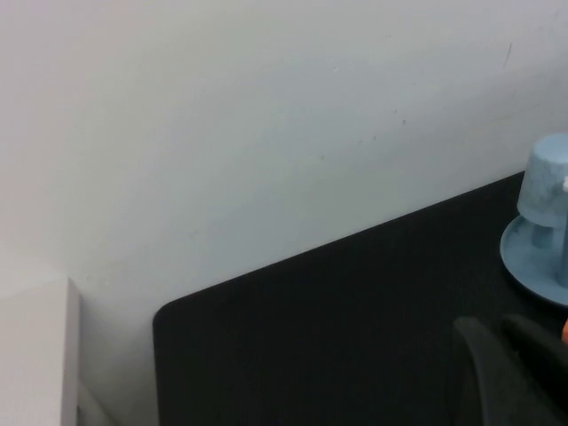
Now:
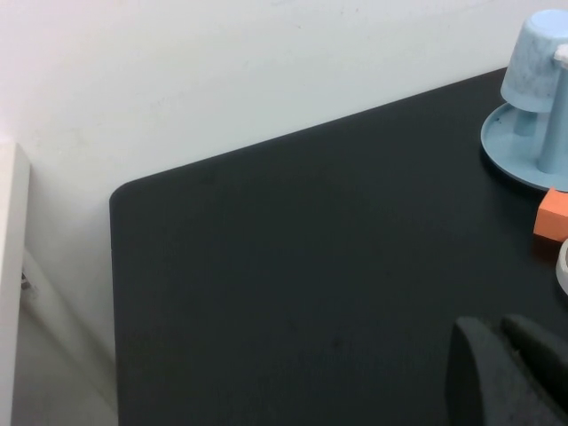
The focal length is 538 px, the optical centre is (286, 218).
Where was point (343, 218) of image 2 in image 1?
[374, 339]
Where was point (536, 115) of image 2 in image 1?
[552, 229]
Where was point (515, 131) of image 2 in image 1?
[533, 243]
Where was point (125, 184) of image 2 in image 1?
[165, 305]
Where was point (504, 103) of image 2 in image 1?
[521, 216]
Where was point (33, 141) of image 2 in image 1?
[83, 277]
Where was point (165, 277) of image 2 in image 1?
[208, 407]
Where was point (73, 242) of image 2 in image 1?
[118, 362]
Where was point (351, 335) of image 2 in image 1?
out of view
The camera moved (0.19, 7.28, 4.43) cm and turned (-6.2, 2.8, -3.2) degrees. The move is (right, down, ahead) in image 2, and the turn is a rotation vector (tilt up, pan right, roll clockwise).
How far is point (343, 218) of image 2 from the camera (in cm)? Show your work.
Same point in image 1: (374, 339)
Lens distortion: small
With the camera's turn undone = (374, 339) rotated by (6.2, -2.8, 3.2) degrees = (341, 282)
Disparity in y = 282 - 218 = 64 px
Pixels from centre = 282 - 218 = 64 px
Depth = (focal length * move down - pixels from centre * move ahead) / disparity = (538 * 7.28 - 64 * 4.43) / 64 = (3916.64 - 283.52) / 64 = 3633.12 / 64 = 56.8 cm
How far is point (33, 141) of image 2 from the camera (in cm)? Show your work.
Same point in image 1: (83, 277)
Lens distortion: small
With the camera's turn undone = (83, 277) rotated by (6.2, -2.8, 3.2) degrees = (52, 207)
Disparity in y = 207 - 141 = 66 px
Pixels from centre = 207 - 218 = -11 px
Depth = (focal length * move down - pixels from centre * move ahead) / disparity = (538 * 7.28 - (-11) * 4.43) / 66 = (3916.64 - (-48.73)) / 66 = 3965.37 / 66 = 60.1 cm
